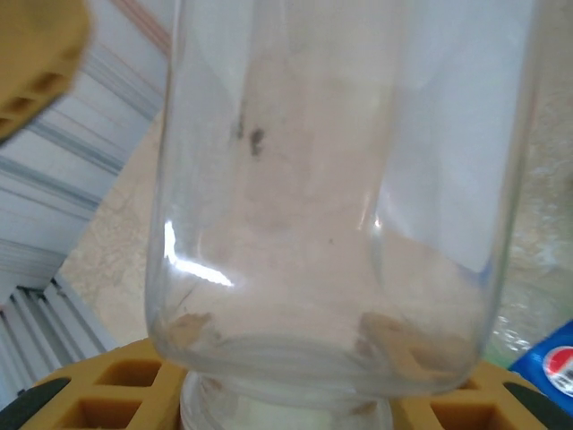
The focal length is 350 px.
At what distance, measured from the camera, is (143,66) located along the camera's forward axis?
0.58 meters

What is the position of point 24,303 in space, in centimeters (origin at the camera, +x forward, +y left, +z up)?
(55.3, 41.2, -14.3)

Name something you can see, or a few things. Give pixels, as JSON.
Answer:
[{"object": "plain clear bottle", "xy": [340, 179]}]

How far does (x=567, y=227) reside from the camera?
0.874 ft

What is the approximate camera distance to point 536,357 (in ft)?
0.68

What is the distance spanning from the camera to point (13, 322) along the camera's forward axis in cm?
54.6

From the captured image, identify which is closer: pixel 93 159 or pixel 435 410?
pixel 435 410

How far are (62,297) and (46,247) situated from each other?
0.11 m

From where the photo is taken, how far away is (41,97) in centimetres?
12.0

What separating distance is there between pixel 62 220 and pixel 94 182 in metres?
0.08

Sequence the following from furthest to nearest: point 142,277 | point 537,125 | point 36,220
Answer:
point 36,220 → point 142,277 → point 537,125

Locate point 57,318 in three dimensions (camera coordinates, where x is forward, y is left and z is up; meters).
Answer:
(0.521, 0.338, -0.157)

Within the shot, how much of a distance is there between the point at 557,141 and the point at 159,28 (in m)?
0.58

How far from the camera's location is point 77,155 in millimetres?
566

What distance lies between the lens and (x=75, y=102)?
21.02 inches

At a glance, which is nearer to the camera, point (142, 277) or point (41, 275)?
point (142, 277)

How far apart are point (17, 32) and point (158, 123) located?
1.549ft

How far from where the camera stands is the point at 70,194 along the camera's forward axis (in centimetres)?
58.2
